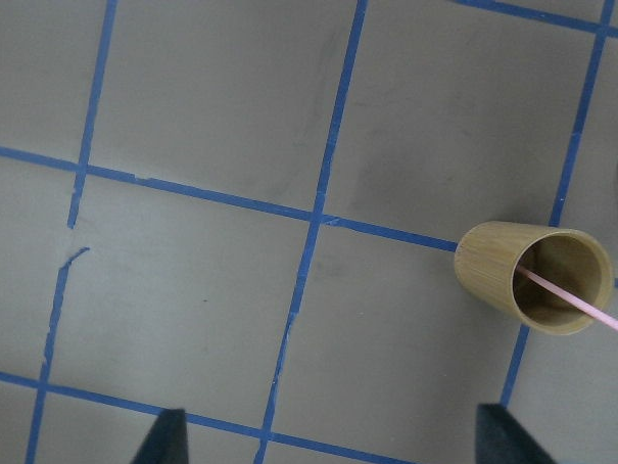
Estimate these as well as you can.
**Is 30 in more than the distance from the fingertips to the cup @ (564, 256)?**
Yes.

